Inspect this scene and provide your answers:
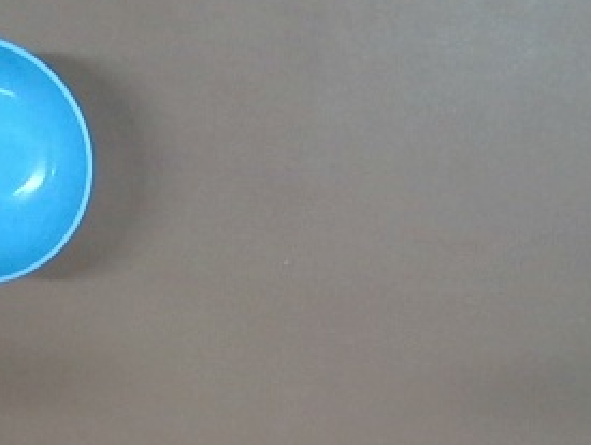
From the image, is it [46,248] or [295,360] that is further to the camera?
[295,360]

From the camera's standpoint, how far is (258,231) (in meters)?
0.522

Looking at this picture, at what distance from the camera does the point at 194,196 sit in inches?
20.18

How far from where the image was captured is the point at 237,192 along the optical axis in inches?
20.31

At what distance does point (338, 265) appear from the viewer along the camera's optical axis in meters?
0.532

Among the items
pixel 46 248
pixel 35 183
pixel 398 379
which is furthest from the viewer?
pixel 398 379

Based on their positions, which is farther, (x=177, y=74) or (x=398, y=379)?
(x=398, y=379)

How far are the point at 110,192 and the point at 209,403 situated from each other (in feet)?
0.494

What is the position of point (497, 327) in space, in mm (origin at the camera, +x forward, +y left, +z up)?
(555, -128, -69)

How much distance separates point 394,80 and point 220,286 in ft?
0.528

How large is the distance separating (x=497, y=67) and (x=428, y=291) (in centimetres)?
13.9

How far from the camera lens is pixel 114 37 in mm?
491

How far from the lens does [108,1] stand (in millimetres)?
487

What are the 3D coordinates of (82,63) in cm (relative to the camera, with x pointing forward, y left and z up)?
(49.1, 12.5, 9.3)

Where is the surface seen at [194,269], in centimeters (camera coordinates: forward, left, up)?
(51.9, 6.4, -3.0)

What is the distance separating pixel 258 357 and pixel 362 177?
5.12 inches

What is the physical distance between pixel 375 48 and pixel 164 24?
0.124 meters

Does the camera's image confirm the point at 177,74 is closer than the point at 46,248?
No

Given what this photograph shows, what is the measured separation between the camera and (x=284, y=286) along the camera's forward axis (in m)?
0.530

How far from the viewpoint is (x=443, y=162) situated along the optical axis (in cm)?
53.2

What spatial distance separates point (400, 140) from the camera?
52.5cm

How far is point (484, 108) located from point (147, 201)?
8.24 inches

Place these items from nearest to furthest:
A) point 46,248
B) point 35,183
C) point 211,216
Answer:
point 46,248 → point 35,183 → point 211,216
